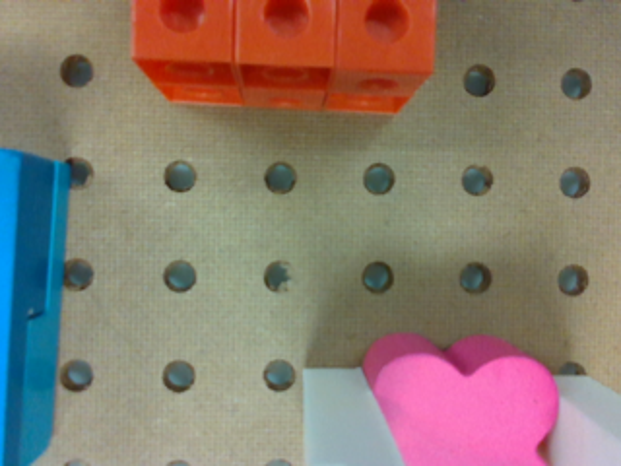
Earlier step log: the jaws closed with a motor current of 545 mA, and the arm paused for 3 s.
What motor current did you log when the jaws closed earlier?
The logged motor current was 545 mA.
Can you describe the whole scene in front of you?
I'm looking down at a tan pegboard with rows of round holes. A row of red-orange cubes with round holes is at the top, and part of a blue object is at the left edge. At the bottom, a pink piece with rounded lobes sits between two pale jaws.
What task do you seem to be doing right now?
I seem to be picking up or placing a pink piece with a rounded, lobed outline.
What is the direct line distance between pixel (12, 195) and the pink flower seen at (466, 408)? A rough figure will do. Tell me briefly.
approx 0.10m
Let me know whether the pink flower seen at (466, 408) is farther from the camera than 0.3m.
no
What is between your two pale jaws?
The pink lobed piece
By how much does the camera's distance to pixel (338, 307) exceed its distance to pixel (12, 195)? A rough figure will do. Answer in a sentence.
I'd say 0.03m.
